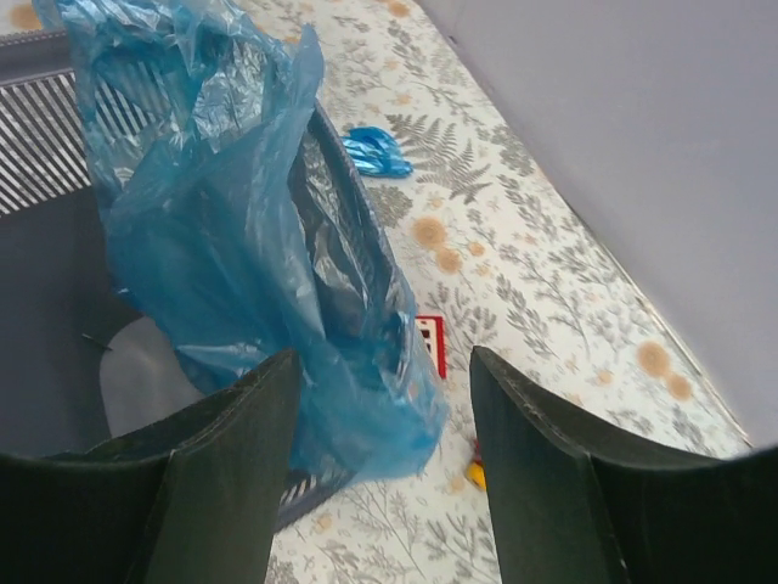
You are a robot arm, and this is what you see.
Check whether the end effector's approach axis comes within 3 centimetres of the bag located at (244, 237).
no
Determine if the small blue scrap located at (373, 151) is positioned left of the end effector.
yes
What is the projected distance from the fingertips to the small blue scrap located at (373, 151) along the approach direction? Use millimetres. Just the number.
403
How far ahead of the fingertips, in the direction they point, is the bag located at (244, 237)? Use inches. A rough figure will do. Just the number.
2
